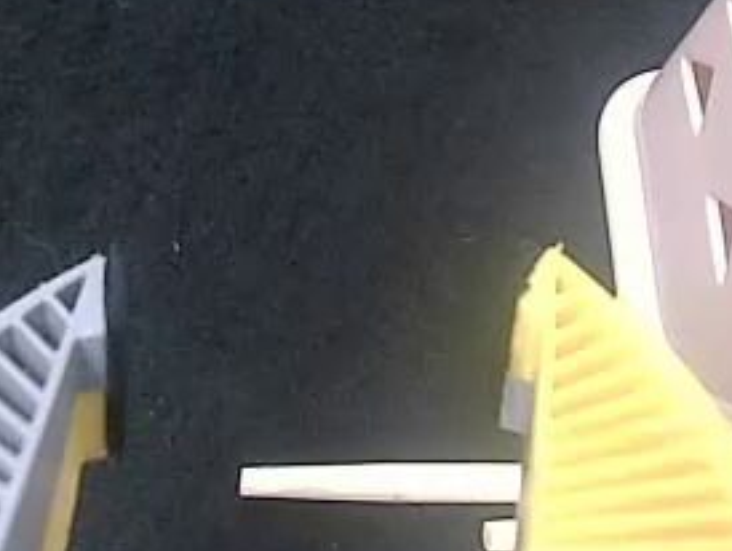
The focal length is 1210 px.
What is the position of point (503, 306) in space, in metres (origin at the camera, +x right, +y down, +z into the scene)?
(0.023, 0.005, 0.214)

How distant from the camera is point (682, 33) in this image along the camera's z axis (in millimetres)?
250

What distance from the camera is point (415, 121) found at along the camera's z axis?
22.6cm

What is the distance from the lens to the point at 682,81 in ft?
0.67

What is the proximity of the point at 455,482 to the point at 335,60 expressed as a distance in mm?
81

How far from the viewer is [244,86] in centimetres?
22.1

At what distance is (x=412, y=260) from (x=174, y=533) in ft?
0.20

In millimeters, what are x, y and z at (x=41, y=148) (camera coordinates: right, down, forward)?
(-56, -22, 206)

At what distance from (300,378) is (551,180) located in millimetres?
63

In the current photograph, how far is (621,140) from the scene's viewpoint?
227 millimetres

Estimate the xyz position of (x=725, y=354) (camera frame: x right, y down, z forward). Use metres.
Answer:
(0.054, 0.011, 0.192)

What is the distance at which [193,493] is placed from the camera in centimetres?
18.7

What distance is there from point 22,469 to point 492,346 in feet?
0.40

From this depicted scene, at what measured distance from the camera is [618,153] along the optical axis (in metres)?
0.23

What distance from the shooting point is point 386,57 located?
231 mm

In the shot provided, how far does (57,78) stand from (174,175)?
0.03 meters

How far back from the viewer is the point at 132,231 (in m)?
0.20
